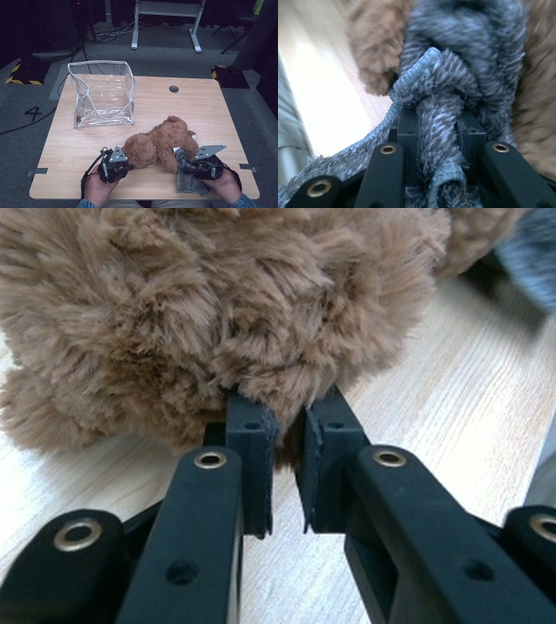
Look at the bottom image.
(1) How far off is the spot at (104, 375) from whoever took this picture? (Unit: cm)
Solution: 9.6 cm
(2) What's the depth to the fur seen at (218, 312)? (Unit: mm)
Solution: 89 mm
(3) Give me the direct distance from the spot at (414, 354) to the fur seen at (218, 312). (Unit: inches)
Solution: 5.4 in
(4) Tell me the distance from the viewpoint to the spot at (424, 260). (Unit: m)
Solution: 0.101 m
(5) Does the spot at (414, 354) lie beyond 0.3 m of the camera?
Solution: no
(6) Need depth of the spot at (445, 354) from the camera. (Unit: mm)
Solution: 202 mm
